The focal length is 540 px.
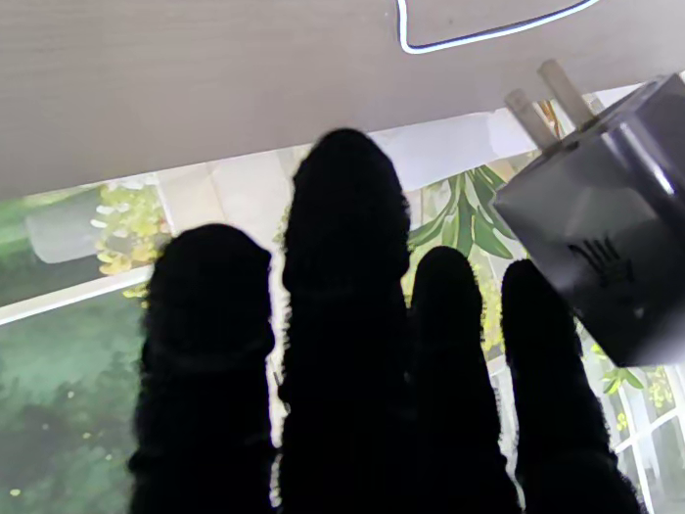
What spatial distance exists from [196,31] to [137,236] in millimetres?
251

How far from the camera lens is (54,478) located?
448 millimetres

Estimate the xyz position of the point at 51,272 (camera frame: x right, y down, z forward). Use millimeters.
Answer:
(-218, 10, 450)

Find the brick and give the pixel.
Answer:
(651,232)

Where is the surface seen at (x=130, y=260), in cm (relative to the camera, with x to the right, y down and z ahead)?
(-16.9, 0.1, 47.0)

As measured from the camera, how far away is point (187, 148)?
442mm

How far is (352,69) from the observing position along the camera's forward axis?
1.188ft

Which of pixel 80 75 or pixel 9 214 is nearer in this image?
pixel 80 75

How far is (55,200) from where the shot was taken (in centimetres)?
45.2

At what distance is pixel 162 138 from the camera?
0.404m

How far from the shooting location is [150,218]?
1.570ft

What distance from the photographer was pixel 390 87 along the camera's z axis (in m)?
0.427

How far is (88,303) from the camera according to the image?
458 mm

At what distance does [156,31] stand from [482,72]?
0.302 m

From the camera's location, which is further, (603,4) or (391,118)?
(391,118)

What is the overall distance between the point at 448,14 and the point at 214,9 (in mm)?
142

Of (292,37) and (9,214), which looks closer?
(292,37)

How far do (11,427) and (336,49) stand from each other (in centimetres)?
36.1
